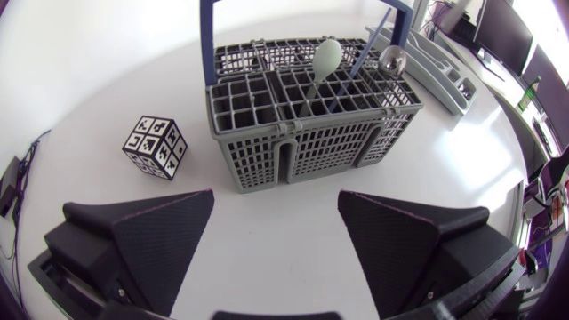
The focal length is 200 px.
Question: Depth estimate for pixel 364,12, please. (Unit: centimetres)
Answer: 77.6 cm.

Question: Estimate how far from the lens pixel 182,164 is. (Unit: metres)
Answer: Its depth is about 0.263 m.

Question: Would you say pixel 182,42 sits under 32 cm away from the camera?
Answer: No.

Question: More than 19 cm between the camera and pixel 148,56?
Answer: Yes.

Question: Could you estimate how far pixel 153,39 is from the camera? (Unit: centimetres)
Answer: Close to 41.3 cm.

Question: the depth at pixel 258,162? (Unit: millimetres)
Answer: It's roughly 190 mm from the lens.

